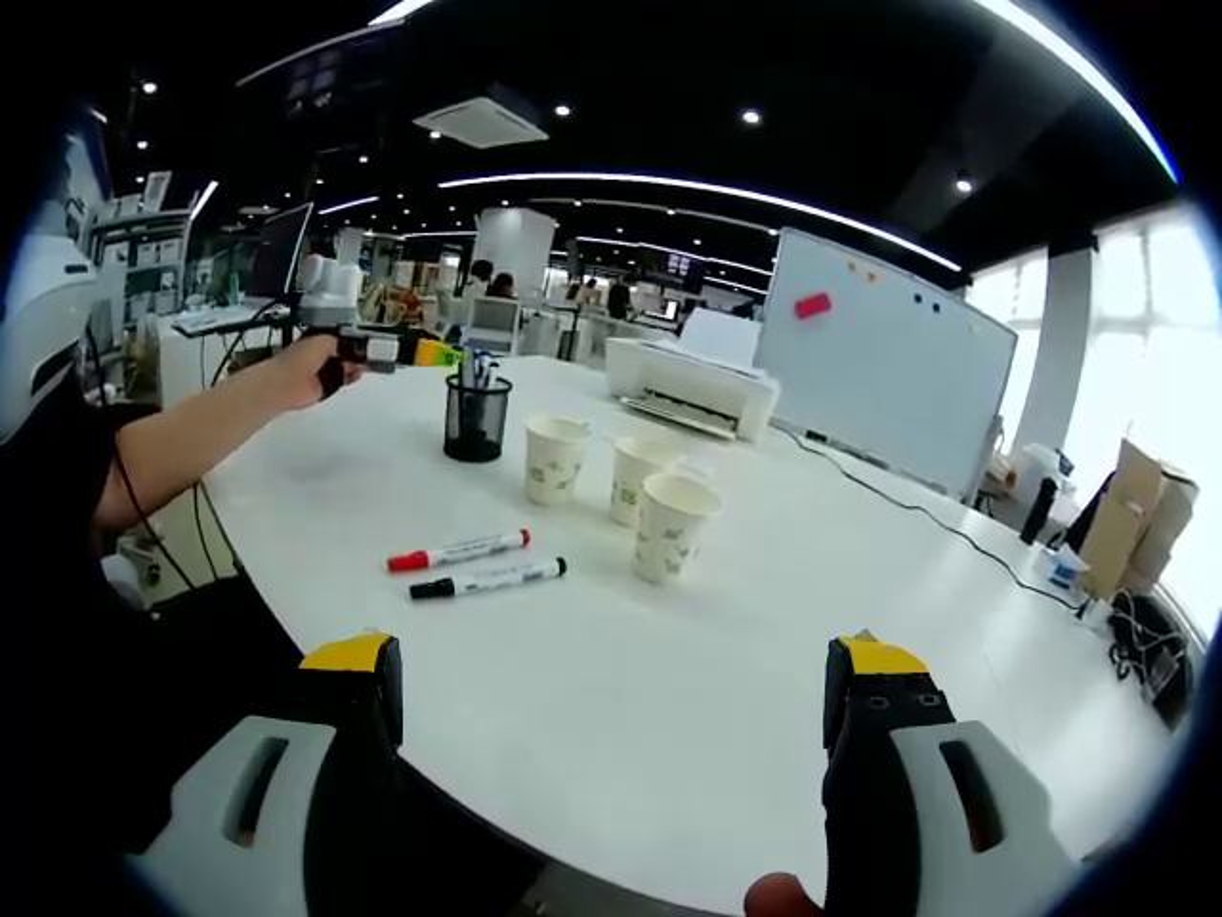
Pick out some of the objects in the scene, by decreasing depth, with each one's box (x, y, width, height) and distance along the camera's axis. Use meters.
- red whiteboard eraser: [794, 292, 38, 29]; 1.056 m
- whiteboard: [756, 229, 260, 268]; 1.018 m
- white printer: [605, 338, 176, 103]; 0.950 m
- black mesh pen holder: [443, 374, 71, 88]; 0.476 m
- white paper cup: [527, 416, 63, 90]; 0.408 m
- white paper cup: [611, 437, 73, 88]; 0.406 m
- white paper cup: [634, 474, 88, 109]; 0.319 m
- red marker: [388, 529, 143, 44]; 0.288 m
- black marker: [411, 558, 156, 42]; 0.271 m

